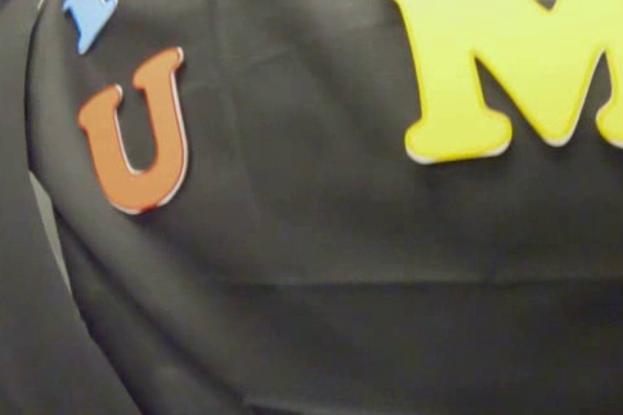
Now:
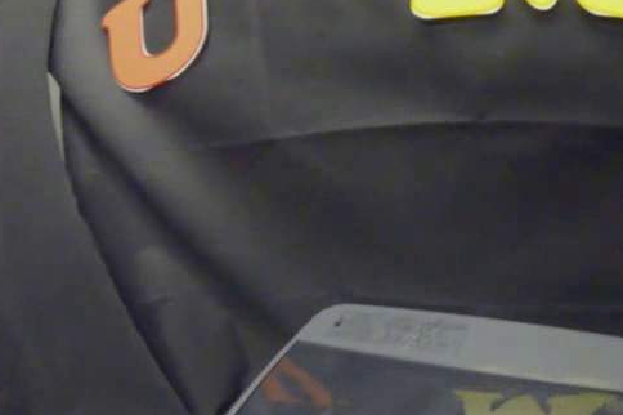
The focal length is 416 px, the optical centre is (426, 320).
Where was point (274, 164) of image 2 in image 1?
[280, 308]
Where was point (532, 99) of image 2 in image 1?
[546, 251]
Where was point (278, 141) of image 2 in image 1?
[281, 285]
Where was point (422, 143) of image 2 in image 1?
[431, 298]
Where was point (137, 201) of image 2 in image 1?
[145, 322]
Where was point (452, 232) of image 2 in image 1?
[466, 380]
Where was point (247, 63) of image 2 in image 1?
[235, 197]
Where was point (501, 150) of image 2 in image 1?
[514, 304]
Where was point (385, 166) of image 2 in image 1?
[394, 319]
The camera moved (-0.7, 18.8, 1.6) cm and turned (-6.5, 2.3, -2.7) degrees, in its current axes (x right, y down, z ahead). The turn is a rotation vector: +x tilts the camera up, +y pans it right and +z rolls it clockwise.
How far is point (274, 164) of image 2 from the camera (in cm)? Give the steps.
In image 1: (280, 308)
Lens distortion: too large to triangulate
Depth by eye: about 60.4 cm
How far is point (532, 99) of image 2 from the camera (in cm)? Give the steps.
In image 1: (546, 251)
Lens distortion: too large to triangulate
Depth by eye: about 45.8 cm
